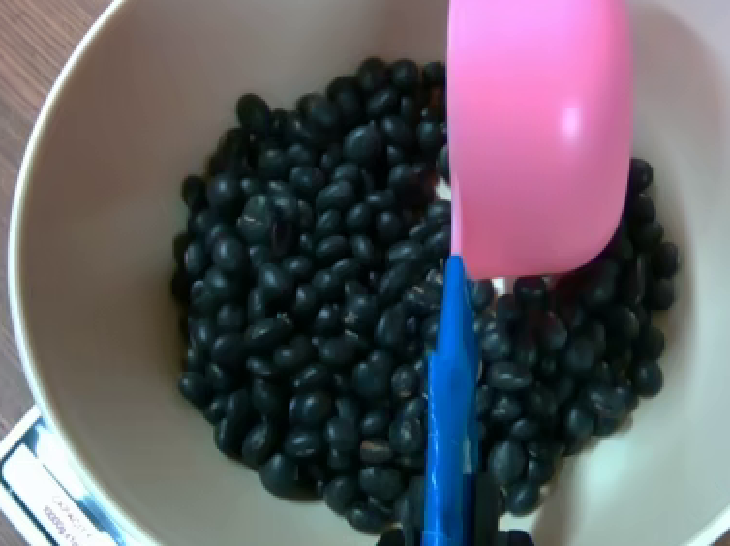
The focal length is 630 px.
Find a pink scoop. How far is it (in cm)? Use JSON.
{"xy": [541, 93], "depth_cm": 11.0}
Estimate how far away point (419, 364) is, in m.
0.16
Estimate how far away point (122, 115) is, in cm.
14.9
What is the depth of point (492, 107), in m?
0.11
